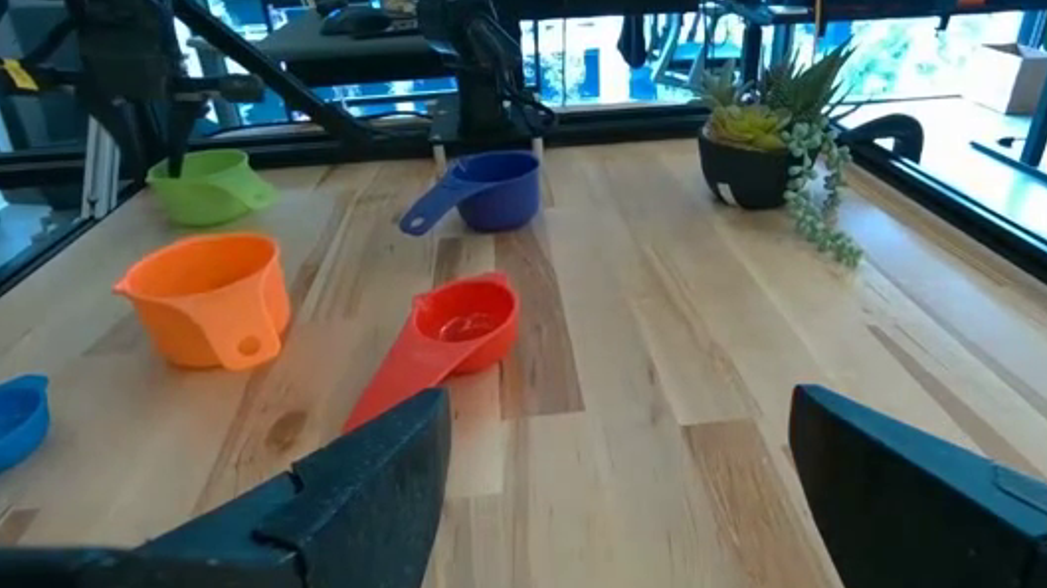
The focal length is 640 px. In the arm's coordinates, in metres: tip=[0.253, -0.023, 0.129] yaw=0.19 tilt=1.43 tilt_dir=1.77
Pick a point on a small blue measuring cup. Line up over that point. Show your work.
Small blue measuring cup: pixel (503, 198)
Going straight down, the gripper lands: below the picture
Error right in the picture ~ -0.064 m
Error up in the picture ~ 0.398 m
Picture right, in the arm's axes = (cos(yaw), sin(yaw)) = (cos(0.19), sin(0.19)) = (0.982, 0.189)
Picture up, in the arm's axes = (-sin(yaw), cos(yaw)) = (-0.189, 0.982)
Move = error right * picture right + error up * picture up = -0.064 * (0.982, 0.189) + 0.398 * (-0.189, 0.982) = (-0.138, 0.379) m
Goal = tip + move = (0.253, -0.023) + (-0.138, 0.379) = (0.115, 0.356) m
Length of the move = sqrt((-0.138)**2 + 0.379**2) = 0.403 m
Lined up to begin with (within 0.02 m)? 0.403 >= 0.02, so no
